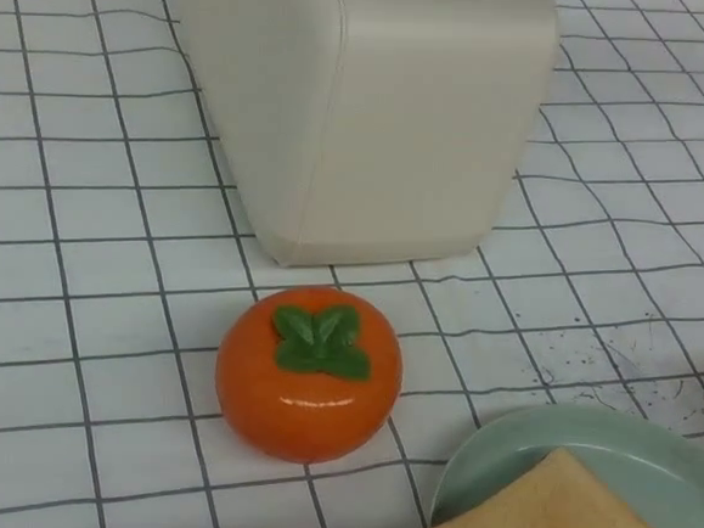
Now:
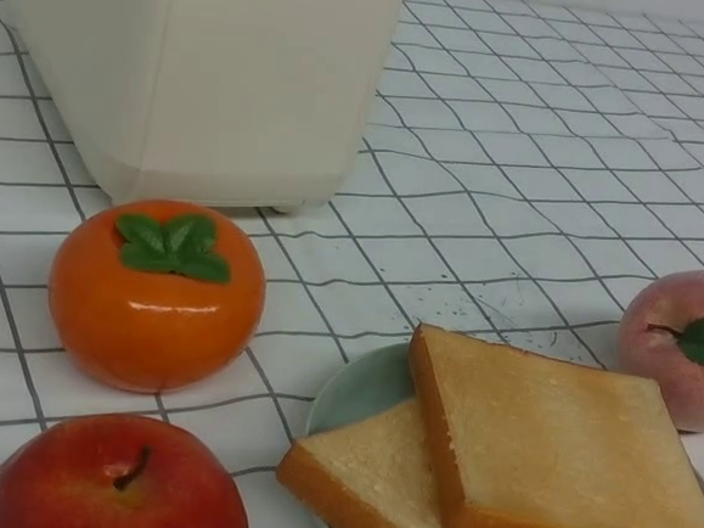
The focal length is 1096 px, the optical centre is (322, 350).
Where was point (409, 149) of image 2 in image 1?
[557, 170]
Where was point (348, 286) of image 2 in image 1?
[484, 336]
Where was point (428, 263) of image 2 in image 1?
[563, 305]
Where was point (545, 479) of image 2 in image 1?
out of view
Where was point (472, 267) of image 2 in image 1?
[606, 307]
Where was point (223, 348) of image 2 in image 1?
[362, 431]
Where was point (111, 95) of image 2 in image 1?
[273, 178]
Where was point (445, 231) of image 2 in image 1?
[584, 267]
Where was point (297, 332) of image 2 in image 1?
[433, 391]
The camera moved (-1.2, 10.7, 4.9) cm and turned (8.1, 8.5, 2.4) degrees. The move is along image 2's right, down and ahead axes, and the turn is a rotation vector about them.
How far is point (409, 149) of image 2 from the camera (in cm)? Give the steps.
In image 1: (557, 170)
Lens distortion: small
With the camera's turn undone = (557, 170) rotated by (-8.1, -8.5, -2.4) degrees = (385, 323)
Parallax in y = 323 - 149 = 174 px
Pixels from centre = 323 - 350 = -27 px
Depth = (focal length * move down - pixels from centre * move ahead) / parallax = (1096 * 10.7 - (-27) * 4.9) / 174 = (11727.2 - (-132.3)) / 174 = 11859.5 / 174 = 68.2 cm
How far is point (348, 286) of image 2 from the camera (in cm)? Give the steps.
In image 1: (484, 336)
Lens distortion: small
With the camera's turn undone = (484, 336) rotated by (-8.1, -8.5, -2.4) degrees = (323, 488)
Parallax in y = 488 - 286 = 202 px
Pixels from centre = 488 - 350 = 138 px
Depth = (focal length * move down - pixels from centre * move ahead) / parallax = (1096 * 10.7 - 138 * 4.9) / 202 = (11727.2 - 676.2) / 202 = 11051 / 202 = 54.7 cm
